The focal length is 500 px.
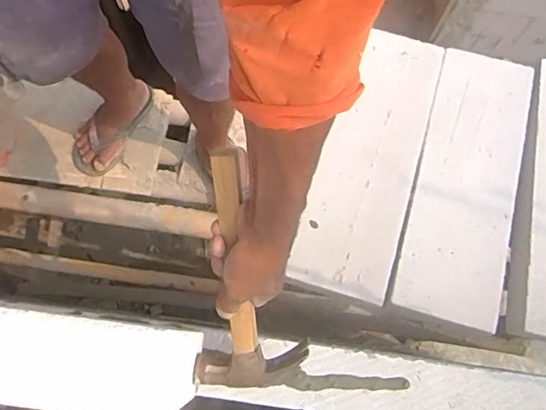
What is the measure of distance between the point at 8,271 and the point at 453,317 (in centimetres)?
113.3

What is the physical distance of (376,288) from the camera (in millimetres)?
952

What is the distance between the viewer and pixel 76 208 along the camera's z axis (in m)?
1.095

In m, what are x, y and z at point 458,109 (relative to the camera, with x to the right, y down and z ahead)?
(0.396, -0.204, 1.074)

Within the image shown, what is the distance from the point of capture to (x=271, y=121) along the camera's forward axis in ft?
1.084

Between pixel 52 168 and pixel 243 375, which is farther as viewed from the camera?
pixel 52 168

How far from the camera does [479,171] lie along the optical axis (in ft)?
3.376

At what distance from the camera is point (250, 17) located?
28.5 cm

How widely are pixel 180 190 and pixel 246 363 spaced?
2.045 ft

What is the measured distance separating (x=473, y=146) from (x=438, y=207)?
0.509 feet

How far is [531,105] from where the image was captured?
1.063 meters

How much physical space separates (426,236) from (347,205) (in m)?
0.164

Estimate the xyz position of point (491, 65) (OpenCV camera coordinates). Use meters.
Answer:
(0.482, -0.307, 1.110)

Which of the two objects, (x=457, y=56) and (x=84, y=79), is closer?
(x=84, y=79)

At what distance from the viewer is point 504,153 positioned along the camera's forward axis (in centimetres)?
103.0

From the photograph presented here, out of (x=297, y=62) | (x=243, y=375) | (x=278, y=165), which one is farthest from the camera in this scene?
(x=243, y=375)

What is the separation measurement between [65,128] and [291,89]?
3.168ft

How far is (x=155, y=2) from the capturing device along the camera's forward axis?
0.549 metres

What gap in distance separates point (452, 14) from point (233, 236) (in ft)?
7.855

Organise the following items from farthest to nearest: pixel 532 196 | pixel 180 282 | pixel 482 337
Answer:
pixel 180 282 → pixel 482 337 → pixel 532 196

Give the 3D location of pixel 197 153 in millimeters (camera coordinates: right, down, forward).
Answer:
(-163, -112, 1088)

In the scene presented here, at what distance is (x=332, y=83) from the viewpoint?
1.029 feet

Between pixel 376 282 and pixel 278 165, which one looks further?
pixel 376 282
